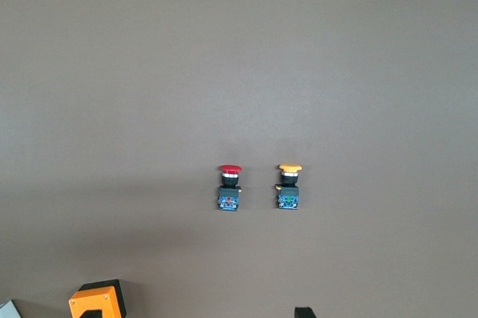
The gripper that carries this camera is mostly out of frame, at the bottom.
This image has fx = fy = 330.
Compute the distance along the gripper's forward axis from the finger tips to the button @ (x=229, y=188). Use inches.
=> 16.1 in.
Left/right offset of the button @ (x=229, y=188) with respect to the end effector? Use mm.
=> 31 mm right.
